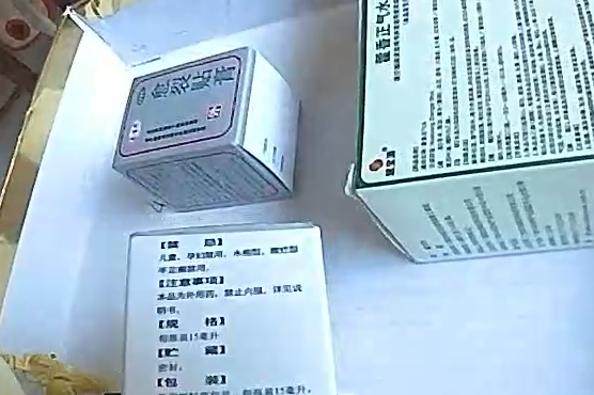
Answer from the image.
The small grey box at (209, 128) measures 5 cm across.
